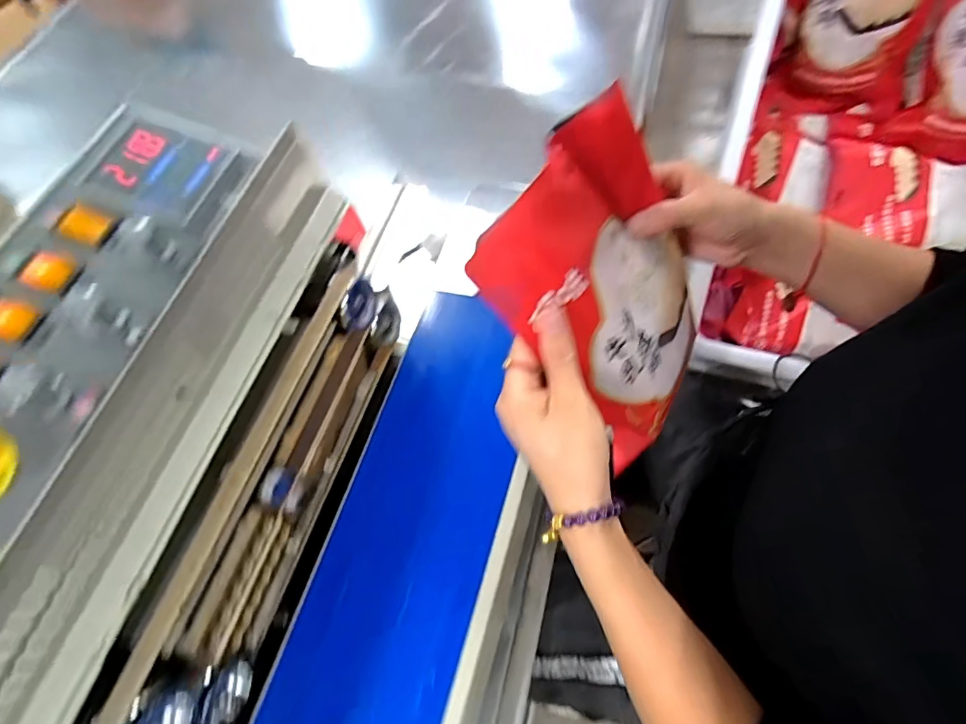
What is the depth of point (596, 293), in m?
0.34
